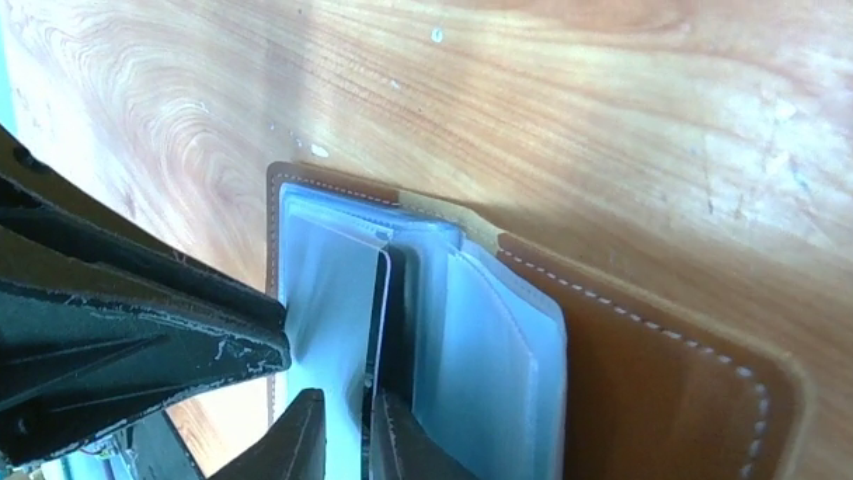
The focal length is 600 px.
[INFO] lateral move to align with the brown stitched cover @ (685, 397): 0.062 m to the right
